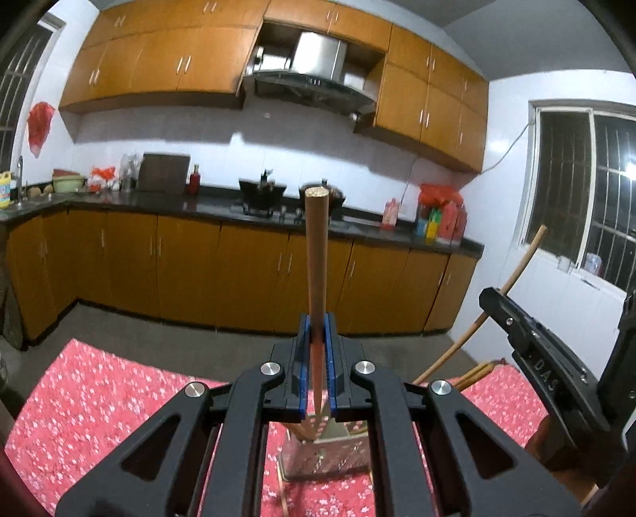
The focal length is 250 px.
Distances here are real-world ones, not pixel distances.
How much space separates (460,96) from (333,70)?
110.7cm

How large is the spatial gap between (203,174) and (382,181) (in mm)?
1423

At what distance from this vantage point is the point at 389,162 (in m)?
1.90

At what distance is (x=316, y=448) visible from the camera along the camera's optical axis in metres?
0.20

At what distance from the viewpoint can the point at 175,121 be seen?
1419mm

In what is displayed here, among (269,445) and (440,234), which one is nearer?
(269,445)

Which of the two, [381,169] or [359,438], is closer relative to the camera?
[359,438]

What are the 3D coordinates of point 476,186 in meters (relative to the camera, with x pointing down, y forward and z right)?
(-0.638, 1.786, 1.420)

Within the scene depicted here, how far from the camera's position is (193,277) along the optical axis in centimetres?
127.2

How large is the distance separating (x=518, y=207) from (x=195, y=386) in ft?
6.78

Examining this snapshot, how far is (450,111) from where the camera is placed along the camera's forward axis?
1.48m

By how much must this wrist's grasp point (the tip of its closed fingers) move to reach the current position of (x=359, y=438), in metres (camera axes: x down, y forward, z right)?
(0.157, 0.076, 0.045)

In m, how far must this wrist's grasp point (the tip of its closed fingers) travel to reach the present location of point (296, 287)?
1.32

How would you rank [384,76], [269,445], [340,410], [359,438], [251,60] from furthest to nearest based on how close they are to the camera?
[384,76]
[251,60]
[269,445]
[359,438]
[340,410]

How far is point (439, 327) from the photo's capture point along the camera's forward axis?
73.43 inches

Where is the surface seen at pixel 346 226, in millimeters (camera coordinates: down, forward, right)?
(-202, 1563, 186)

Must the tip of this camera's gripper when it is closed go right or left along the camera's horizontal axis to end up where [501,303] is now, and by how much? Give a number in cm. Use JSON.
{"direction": "right", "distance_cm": 13.4}

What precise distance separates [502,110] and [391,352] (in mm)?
2265

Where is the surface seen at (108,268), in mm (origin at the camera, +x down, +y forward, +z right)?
(64, 1113, -1300)

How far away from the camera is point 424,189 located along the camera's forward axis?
6.490ft

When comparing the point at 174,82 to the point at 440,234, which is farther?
the point at 440,234

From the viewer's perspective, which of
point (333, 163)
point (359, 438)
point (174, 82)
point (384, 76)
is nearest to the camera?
point (359, 438)

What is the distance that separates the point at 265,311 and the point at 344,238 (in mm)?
642

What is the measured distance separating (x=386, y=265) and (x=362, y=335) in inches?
21.84

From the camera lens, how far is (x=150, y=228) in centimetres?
112.3

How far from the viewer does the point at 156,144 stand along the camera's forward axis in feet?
4.70

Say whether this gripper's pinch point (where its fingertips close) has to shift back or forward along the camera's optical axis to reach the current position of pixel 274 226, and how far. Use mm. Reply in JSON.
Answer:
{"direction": "forward", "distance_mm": 1164}
